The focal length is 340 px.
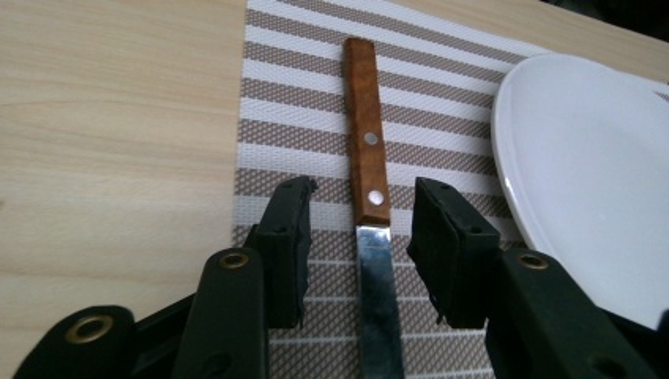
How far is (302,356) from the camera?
106mm

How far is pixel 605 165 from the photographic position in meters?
0.196

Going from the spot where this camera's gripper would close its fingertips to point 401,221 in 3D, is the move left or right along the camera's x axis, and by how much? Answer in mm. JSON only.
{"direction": "right", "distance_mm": 18}

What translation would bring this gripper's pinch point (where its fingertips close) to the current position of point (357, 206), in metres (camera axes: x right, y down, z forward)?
(-0.001, -0.001, 0.017)

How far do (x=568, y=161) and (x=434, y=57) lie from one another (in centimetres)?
9.4

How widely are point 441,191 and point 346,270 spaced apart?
0.049 m

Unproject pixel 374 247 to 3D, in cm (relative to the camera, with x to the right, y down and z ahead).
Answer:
(1.5, 2.1, 12.5)

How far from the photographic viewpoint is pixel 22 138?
11.0 cm

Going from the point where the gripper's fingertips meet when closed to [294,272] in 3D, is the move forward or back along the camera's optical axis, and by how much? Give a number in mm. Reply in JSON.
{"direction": "back", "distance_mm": 38}

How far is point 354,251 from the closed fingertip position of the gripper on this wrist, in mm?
21

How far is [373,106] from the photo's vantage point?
0.152 metres

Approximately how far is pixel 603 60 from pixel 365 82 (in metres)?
0.239

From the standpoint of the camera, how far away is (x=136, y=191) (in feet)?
0.373

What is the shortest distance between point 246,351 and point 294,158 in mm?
96

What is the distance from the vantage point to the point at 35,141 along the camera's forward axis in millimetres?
111

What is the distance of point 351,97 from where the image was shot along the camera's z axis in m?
0.155

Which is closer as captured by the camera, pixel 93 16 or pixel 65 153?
pixel 65 153

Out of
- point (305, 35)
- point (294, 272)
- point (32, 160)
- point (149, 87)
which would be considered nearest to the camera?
point (294, 272)

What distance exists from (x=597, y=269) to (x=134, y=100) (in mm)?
211

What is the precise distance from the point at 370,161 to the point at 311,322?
64 millimetres

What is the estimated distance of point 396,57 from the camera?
18.9 centimetres

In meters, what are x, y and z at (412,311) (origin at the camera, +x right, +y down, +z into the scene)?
(0.028, 0.044, 0.124)

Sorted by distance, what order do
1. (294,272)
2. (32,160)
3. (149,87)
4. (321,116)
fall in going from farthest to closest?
(321,116) → (149,87) → (32,160) → (294,272)

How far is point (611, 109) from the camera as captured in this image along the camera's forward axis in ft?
0.724

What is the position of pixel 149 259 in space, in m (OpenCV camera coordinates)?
(-0.057, 0.022, 0.105)

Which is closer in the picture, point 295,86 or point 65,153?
point 65,153
